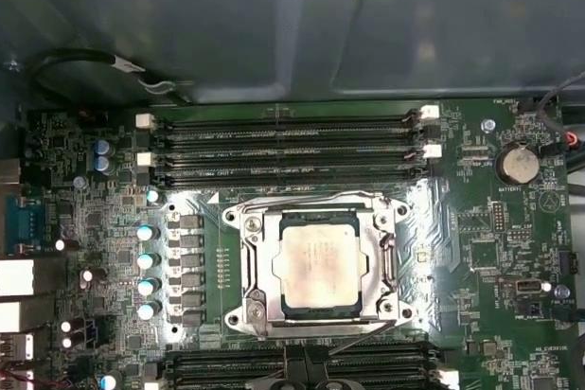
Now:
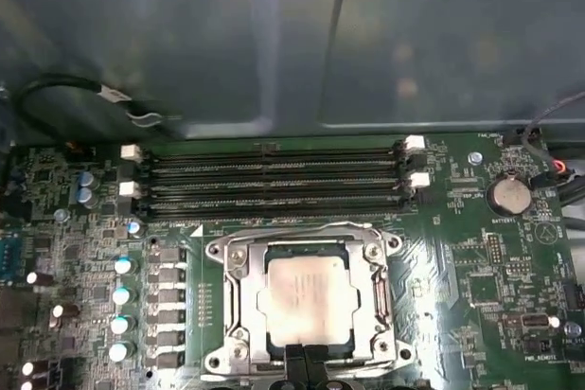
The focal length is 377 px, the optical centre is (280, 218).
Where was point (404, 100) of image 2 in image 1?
[422, 66]
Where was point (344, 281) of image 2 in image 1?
[354, 248]
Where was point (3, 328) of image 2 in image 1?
[40, 293]
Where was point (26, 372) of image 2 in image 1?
[64, 330]
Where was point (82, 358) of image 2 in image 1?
[113, 315]
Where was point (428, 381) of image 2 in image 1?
[426, 335]
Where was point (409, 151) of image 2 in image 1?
[423, 121]
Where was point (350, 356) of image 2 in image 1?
[357, 315]
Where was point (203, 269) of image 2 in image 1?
[221, 235]
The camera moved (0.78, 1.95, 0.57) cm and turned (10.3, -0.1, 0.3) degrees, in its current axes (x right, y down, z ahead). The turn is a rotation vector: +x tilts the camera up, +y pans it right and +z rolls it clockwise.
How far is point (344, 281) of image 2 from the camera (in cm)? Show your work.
In image 1: (354, 248)
Lens distortion: small
With the camera's turn undone = (354, 248) rotated by (-10.3, 0.1, -0.3) degrees = (357, 318)
Disparity in y = 318 - 281 = 37 px
Pixels from centre = 318 - 218 = 100 px
Depth = (focal length · move down - pixels from centre · move ahead) / disparity = (377 · 1.95 - 100 · 0.57) / 37 = (735.15 - 57) / 37 = 678.15 / 37 = 18.3 cm
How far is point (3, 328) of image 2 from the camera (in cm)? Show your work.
In image 1: (40, 293)
Lens distortion: small
With the camera's turn undone = (40, 293) rotated by (-10.3, 0.1, -0.3) degrees = (28, 368)
Disparity in y = 368 - 328 = 40 px
Pixels from centre = 368 - 218 = 150 px
Depth = (focal length · move down - pixels from centre · move ahead) / disparity = (377 · 1.95 - 150 · 0.57) / 40 = (735.15 - 85.5) / 40 = 649.65 / 40 = 16.2 cm
